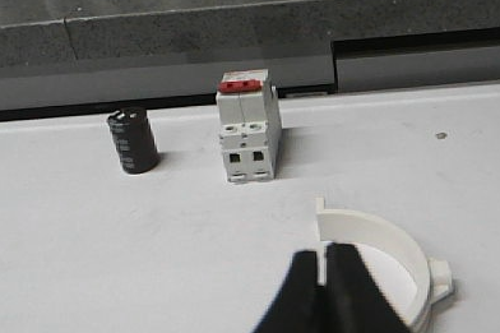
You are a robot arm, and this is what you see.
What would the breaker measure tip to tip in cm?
8.3cm
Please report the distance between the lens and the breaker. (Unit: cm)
45.8cm
